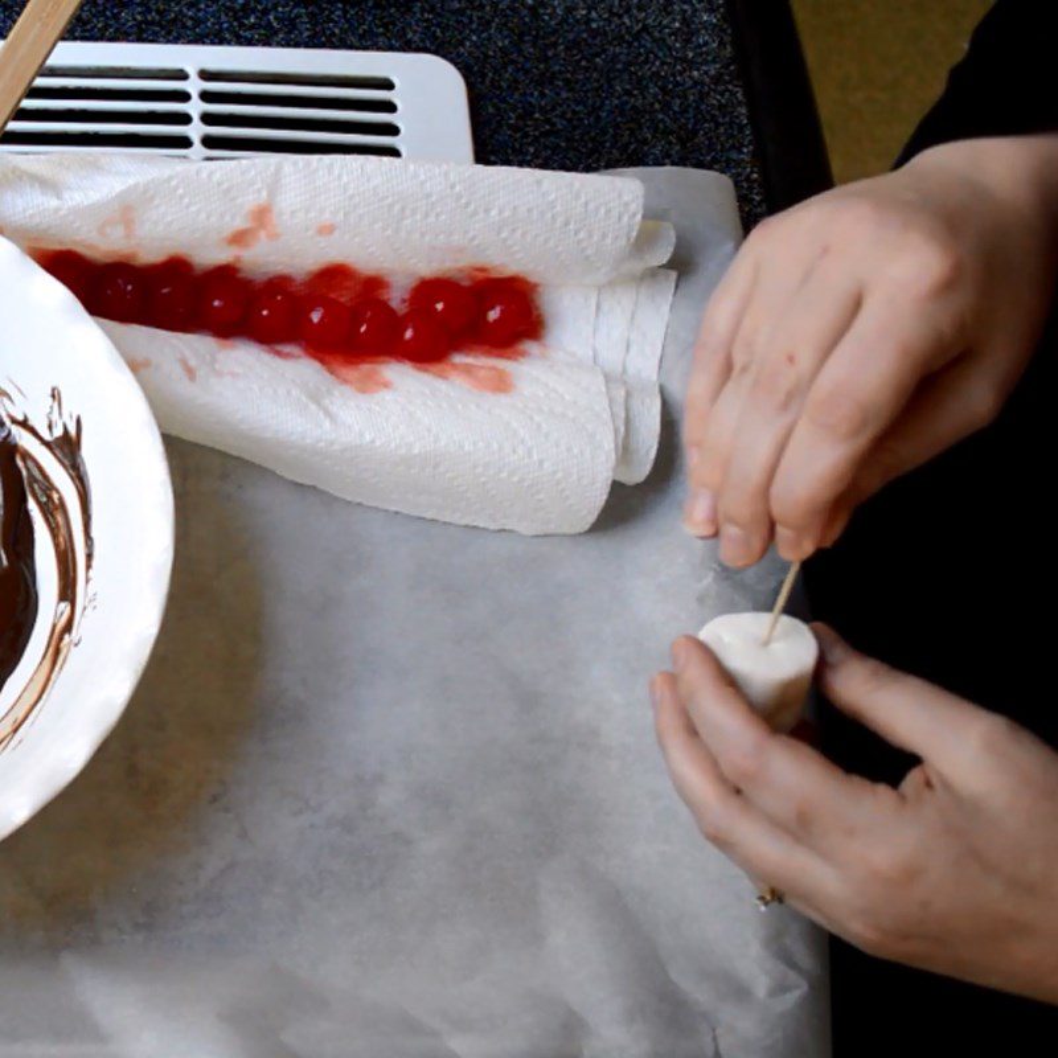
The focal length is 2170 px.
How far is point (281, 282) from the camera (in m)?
0.567
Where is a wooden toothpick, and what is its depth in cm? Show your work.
Location: (782, 599)
Edge pixels: (765, 644), (796, 562)
Apparent size = √((796 − 765)² + (644 − 562)²) = 88 px
Real size ≈ 2.0 cm
Distance from the camera = focal length × real size ÷ apparent size = 2170 × 2.0 ÷ 88 = 49.3 cm
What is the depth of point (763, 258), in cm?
50.1
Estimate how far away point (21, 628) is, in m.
0.508
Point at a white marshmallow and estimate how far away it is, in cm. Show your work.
Location: (766, 664)
Edge pixels: (724, 615), (803, 706)
Apparent size = √((803 − 724)² + (706 − 615)²) = 121 px
Real size ≈ 2.8 cm
Distance from the camera = focal length × real size ÷ apparent size = 2170 × 2.8 ÷ 121 = 50.2 cm
